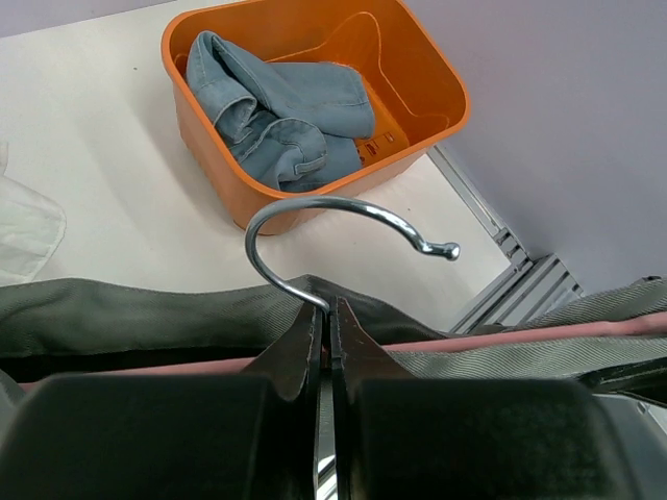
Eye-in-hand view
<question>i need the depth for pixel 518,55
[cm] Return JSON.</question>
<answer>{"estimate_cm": 63.9}</answer>
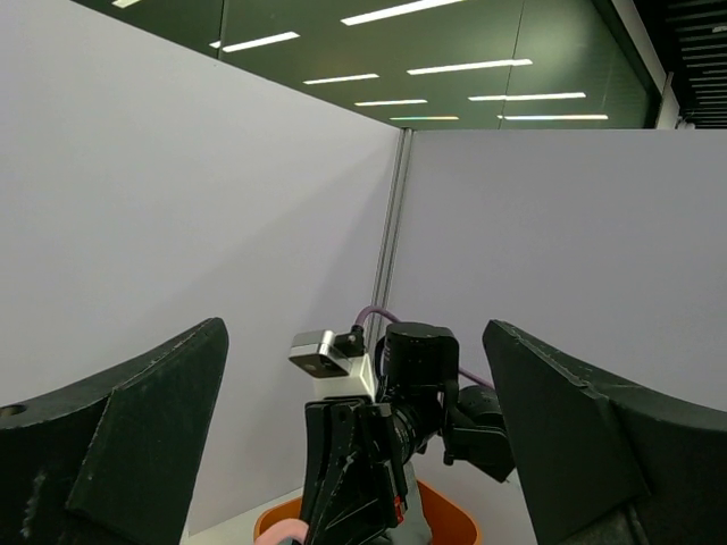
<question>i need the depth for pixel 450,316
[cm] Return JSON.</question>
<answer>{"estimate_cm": 103.0}</answer>
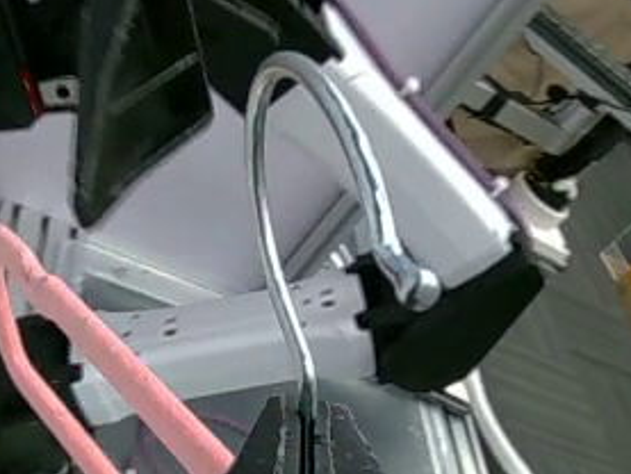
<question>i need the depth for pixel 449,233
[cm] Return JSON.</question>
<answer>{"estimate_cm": 51.6}</answer>
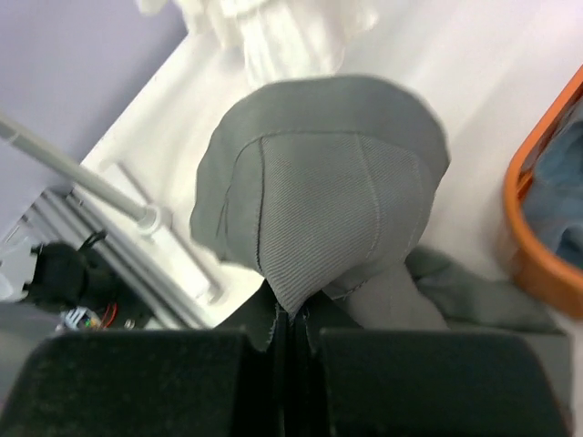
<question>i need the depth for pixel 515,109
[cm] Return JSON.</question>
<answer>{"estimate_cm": 47.9}</answer>
